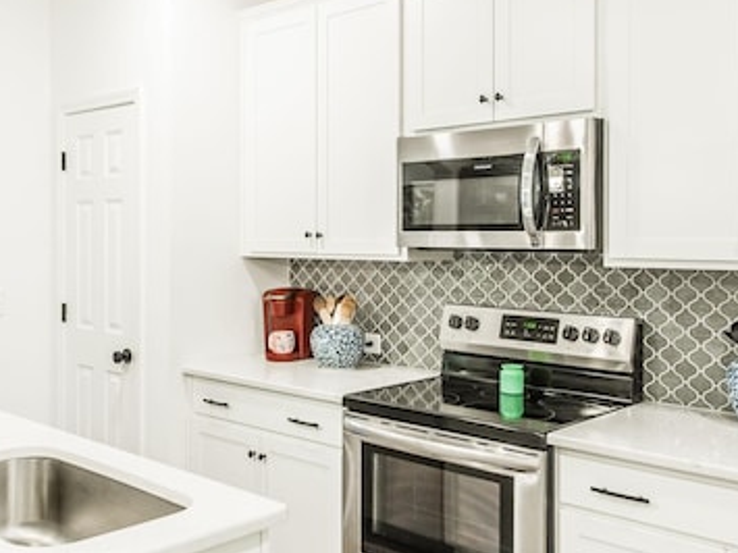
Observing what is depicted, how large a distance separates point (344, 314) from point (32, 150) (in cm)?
175

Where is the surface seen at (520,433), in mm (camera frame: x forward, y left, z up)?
(2376, -420, -437)

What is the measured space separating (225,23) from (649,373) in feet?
7.32

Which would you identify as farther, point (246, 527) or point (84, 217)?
point (84, 217)

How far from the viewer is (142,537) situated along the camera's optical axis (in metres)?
1.49

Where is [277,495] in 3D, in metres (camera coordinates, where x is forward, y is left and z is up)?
(3.11, 0.35, -0.82)

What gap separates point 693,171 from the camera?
94.0 inches

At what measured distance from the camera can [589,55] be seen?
8.39 ft

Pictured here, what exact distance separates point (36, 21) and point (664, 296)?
3100mm

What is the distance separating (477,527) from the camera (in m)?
2.49

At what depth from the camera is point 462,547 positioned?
2527mm

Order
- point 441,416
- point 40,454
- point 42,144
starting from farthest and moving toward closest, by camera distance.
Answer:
point 42,144 > point 441,416 > point 40,454

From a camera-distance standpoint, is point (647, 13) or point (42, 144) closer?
point (647, 13)

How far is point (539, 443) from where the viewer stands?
7.69ft

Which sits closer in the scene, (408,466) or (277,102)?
(408,466)

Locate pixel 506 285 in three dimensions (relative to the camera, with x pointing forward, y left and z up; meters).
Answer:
(3.13, -0.50, -0.03)

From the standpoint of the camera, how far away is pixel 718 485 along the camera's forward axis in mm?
2087

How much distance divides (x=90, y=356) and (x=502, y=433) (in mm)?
2119

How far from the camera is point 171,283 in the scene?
3388mm

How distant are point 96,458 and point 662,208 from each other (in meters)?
1.70

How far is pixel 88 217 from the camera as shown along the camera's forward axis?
3.74m

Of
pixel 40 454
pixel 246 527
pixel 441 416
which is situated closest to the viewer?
pixel 246 527

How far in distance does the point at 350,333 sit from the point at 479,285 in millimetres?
561
